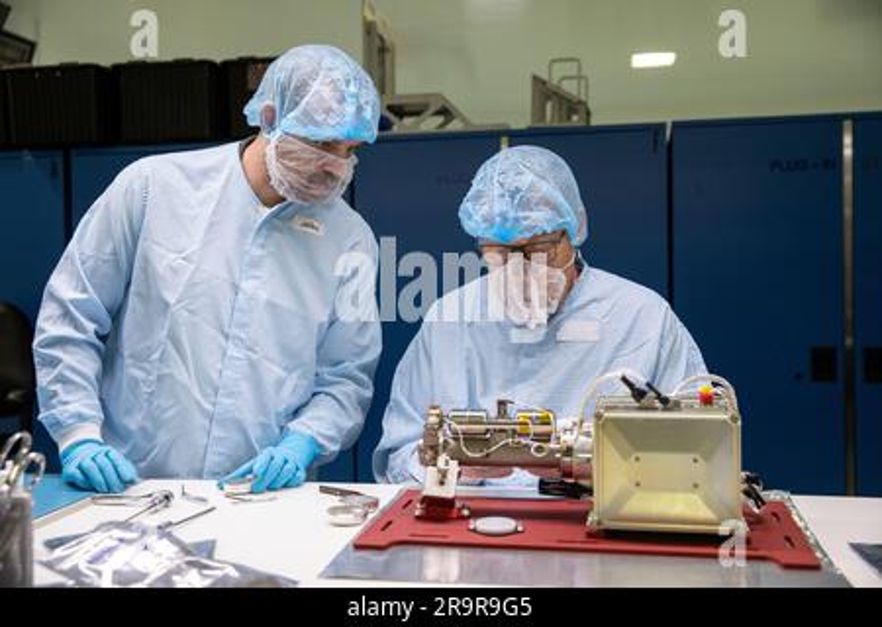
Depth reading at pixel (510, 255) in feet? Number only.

6.8

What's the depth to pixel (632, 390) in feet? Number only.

5.4

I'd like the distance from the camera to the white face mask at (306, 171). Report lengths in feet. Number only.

6.7

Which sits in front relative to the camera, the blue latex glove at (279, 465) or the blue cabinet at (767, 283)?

blue latex glove

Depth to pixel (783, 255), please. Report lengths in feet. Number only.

9.8

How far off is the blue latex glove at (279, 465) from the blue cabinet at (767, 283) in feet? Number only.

5.2

